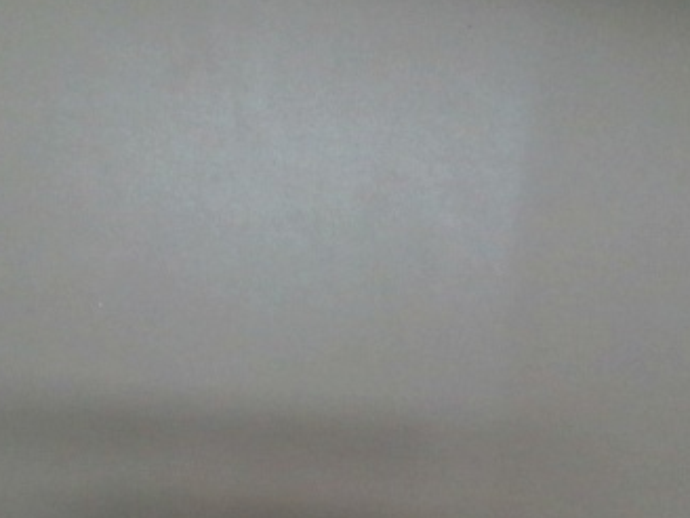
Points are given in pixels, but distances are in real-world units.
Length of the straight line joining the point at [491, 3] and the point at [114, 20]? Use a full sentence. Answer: The point at [491, 3] and the point at [114, 20] are 25.2 centimetres apart.
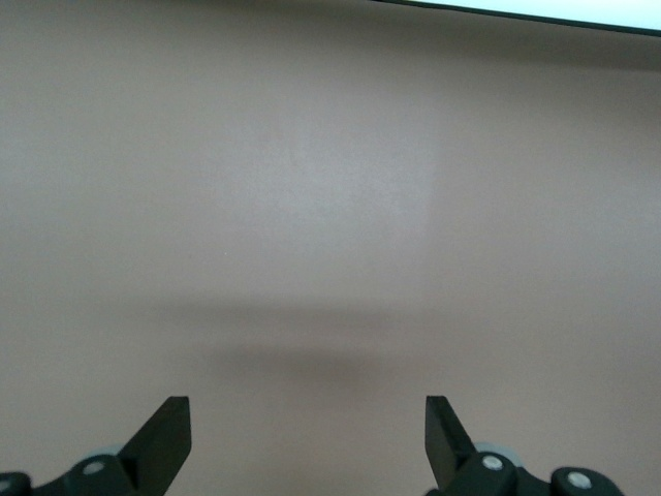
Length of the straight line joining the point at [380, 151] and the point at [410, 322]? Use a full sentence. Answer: The point at [380, 151] and the point at [410, 322] are 24.2 centimetres apart.
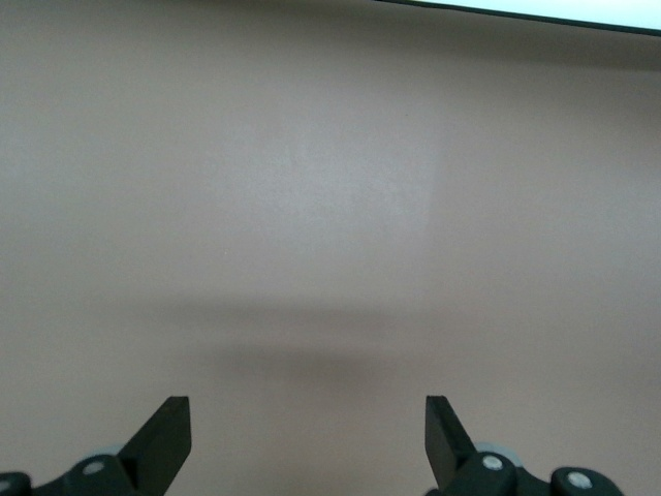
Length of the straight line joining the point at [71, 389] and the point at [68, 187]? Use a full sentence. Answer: The point at [71, 389] and the point at [68, 187] are 27.1 centimetres apart.
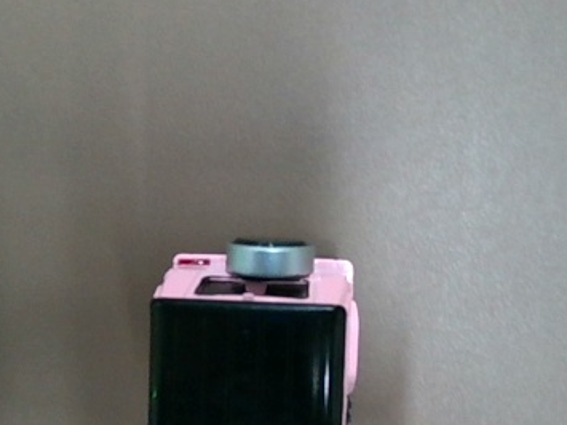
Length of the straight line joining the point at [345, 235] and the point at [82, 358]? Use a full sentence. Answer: The point at [345, 235] and the point at [82, 358] are 8.7 centimetres apart.
